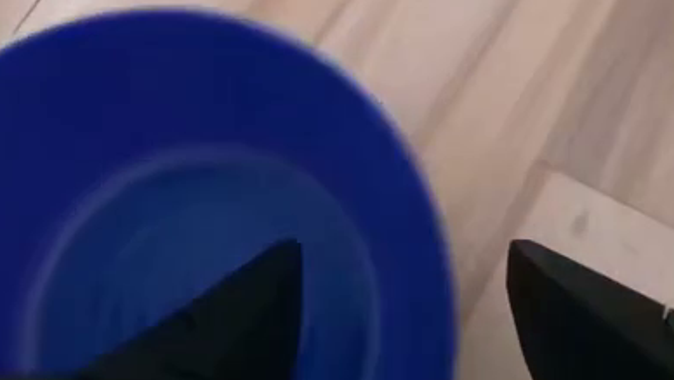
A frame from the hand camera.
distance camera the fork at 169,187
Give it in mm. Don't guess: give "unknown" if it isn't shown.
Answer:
unknown
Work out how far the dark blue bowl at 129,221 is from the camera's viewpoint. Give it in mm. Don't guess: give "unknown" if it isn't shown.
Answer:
135 millimetres
